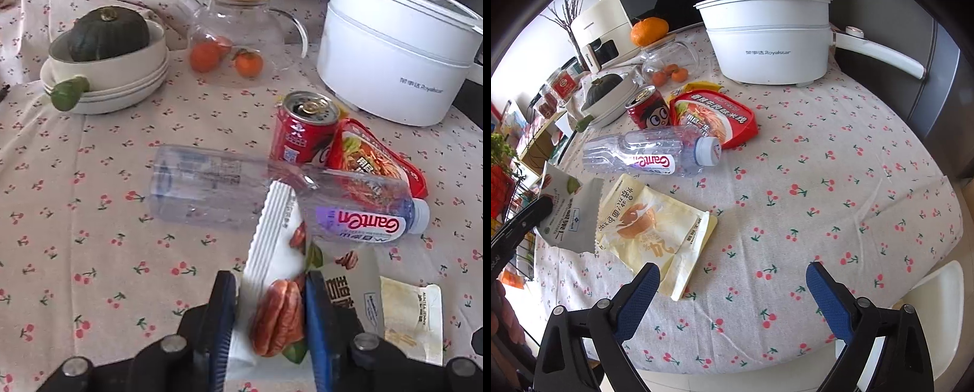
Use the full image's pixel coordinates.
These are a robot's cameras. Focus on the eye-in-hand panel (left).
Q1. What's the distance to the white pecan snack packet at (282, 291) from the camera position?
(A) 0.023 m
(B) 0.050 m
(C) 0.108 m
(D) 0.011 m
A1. C

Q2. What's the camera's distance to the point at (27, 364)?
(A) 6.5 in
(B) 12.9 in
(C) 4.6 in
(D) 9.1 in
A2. A

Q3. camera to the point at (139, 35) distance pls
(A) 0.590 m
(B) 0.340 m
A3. B

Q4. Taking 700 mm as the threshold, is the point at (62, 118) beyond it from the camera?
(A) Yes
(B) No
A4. B

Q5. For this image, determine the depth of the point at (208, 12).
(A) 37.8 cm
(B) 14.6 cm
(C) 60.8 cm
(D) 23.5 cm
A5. A

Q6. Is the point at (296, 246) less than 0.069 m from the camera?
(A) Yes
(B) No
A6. B

